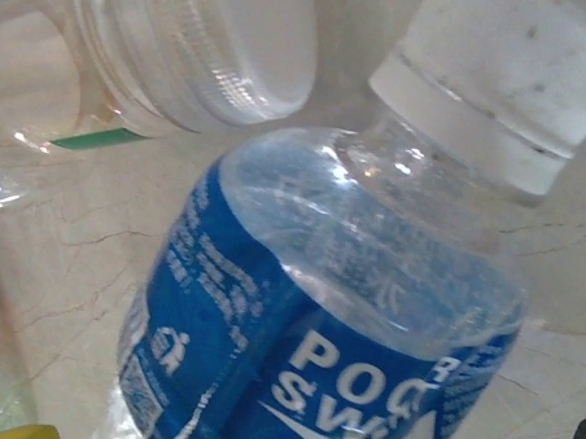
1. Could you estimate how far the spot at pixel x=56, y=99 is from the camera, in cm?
Approximately 9.4cm.
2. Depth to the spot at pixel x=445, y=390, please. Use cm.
7.9cm from the camera.
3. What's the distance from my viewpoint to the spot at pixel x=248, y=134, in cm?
Looks like 12.6cm.
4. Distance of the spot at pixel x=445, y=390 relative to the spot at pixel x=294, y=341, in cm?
Straight line: 3.0cm.
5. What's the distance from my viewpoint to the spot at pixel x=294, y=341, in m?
0.065m from the camera.
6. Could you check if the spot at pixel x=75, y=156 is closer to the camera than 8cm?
nope
